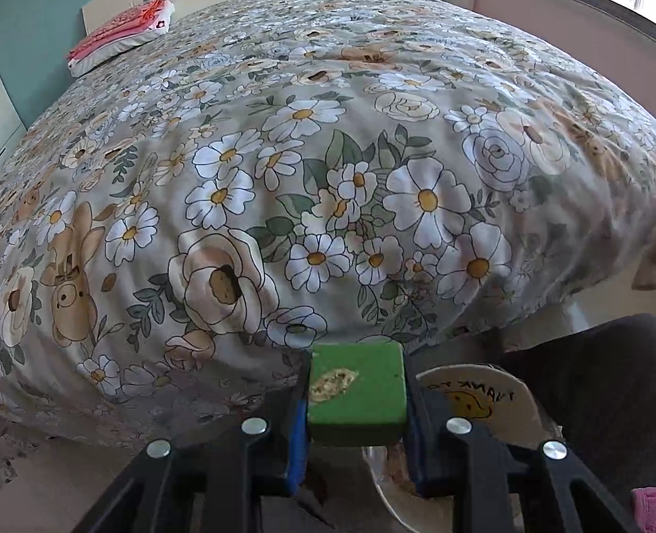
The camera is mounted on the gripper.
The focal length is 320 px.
**Estimate the true distance between the spot at pixel (371, 461) and the spot at pixel (603, 96). Report lengths in cm. Reply in plain English.**
The distance separating the spot at pixel (371, 461) and the spot at pixel (603, 96) is roughly 70.5 centimetres.

**Between the spot at pixel (175, 93) and the spot at pixel (309, 435), how far is it in cm? Reply in plain English.**
Straight-line distance, the spot at pixel (309, 435) to the spot at pixel (175, 93): 56.4 centimetres.

**When you look at this picture and think about how far things are from the camera, which would you say is nearer, the spot at pixel (309, 435) or the spot at pixel (175, 93)? Reply in plain English.**
Measured from the camera, the closer of the spot at pixel (309, 435) and the spot at pixel (175, 93) is the spot at pixel (309, 435).

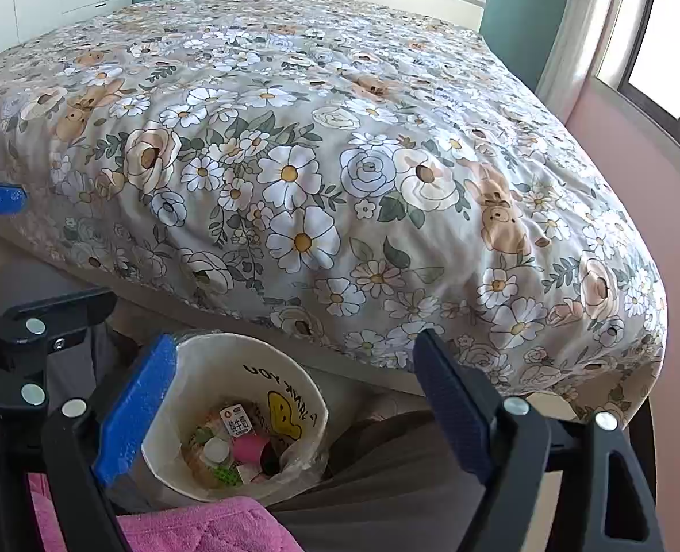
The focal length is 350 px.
**Estimate the true distance between the spot at pixel (38, 145) and the spot at pixel (474, 53). Report lengths in cm. Reply in plain English.**
The distance separating the spot at pixel (38, 145) and the spot at pixel (474, 53) is roughly 157.7 centimetres.

**Between the spot at pixel (118, 302) and the spot at pixel (319, 263), how far is it in cm? Reply in plain English.**
Straight-line distance, the spot at pixel (319, 263) to the spot at pixel (118, 302): 61.7 centimetres.

**When you look at this picture and think about how far things are from the camera, which would you say is nearer, the spot at pixel (319, 263) or the spot at pixel (118, 302)? Reply in plain English.**
Measured from the camera, the closer of the spot at pixel (319, 263) and the spot at pixel (118, 302) is the spot at pixel (319, 263).

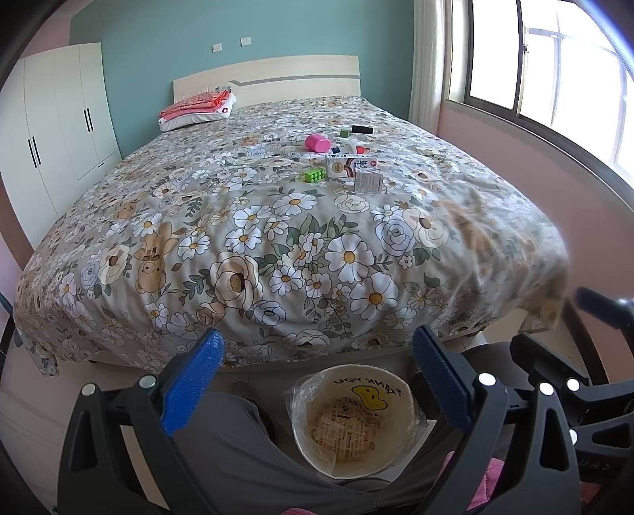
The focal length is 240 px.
**Estimate the true distance between the spot at pixel (396, 294) and the spot at pixel (514, 331). Report lengths in cm. Reply in plain English.**
The distance separating the spot at pixel (396, 294) and the spot at pixel (514, 331) is roughly 76.3 centimetres.

**Between the spot at pixel (489, 288) and the spot at pixel (375, 202), how far is it in cm? Reply in plain English.**
Straight-line distance, the spot at pixel (375, 202) to the spot at pixel (489, 288): 28.7 centimetres.

**When you look at this picture and think about how far things are from the camera, which would you say is nearer, the spot at pixel (396, 294) or the spot at pixel (514, 331)? Reply in plain English.**
Measured from the camera, the closer of the spot at pixel (396, 294) and the spot at pixel (514, 331) is the spot at pixel (396, 294).

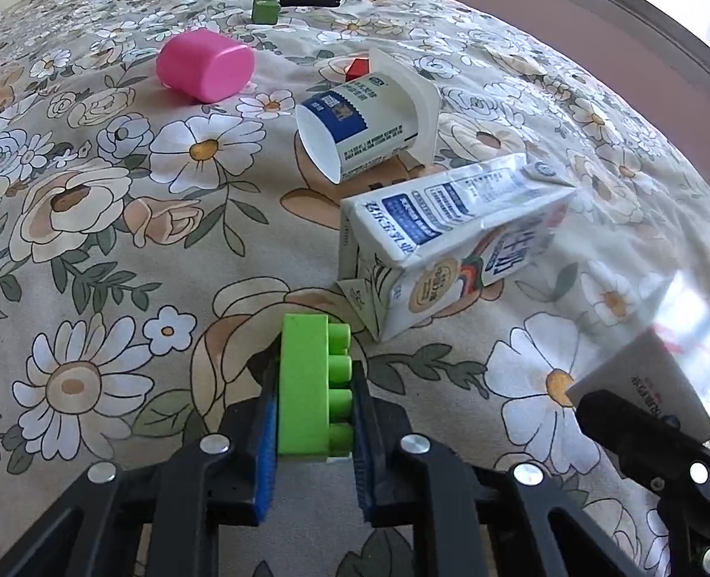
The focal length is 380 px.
**Estimate the true distance between the spot at pixel (359, 454) and the spot at pixel (261, 143). Report lengths in cm. Reply in plain English.**
The distance separating the spot at pixel (359, 454) and the spot at pixel (261, 143) is roughly 20.4 centimetres.

**Between the spot at pixel (316, 249) and the spot at pixel (301, 202), how far is it in cm? Reply in plain English.**
Straight-line distance, the spot at pixel (301, 202) to the spot at pixel (316, 249): 3.6 centimetres.

**When you look at this picture and think about how far things are from the camera, which would you say is nearer, the spot at pixel (266, 41) or the spot at pixel (261, 143)? Reply in plain English.**
Measured from the camera, the closer of the spot at pixel (266, 41) and the spot at pixel (261, 143) is the spot at pixel (261, 143).

